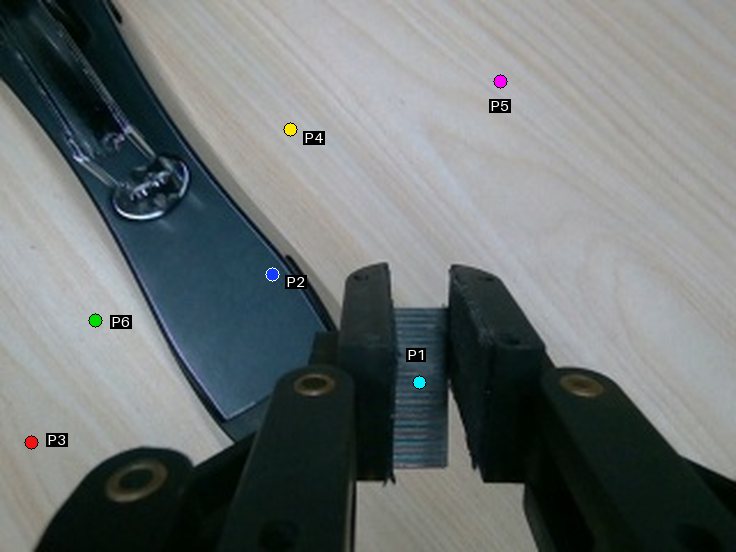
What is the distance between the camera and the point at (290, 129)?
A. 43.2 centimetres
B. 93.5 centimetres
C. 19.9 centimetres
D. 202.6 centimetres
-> C. 19.9 centimetres
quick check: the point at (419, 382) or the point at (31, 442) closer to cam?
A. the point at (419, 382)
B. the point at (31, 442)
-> A. the point at (419, 382)
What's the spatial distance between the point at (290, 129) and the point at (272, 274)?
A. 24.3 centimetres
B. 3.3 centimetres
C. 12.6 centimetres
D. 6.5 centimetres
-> D. 6.5 centimetres
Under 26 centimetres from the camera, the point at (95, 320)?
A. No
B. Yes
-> B. Yes
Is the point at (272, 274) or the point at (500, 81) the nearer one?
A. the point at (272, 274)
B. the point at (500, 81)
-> A. the point at (272, 274)
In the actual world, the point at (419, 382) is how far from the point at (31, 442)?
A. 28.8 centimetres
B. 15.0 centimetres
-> B. 15.0 centimetres
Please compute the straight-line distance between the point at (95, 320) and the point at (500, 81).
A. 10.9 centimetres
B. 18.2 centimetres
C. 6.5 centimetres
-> B. 18.2 centimetres
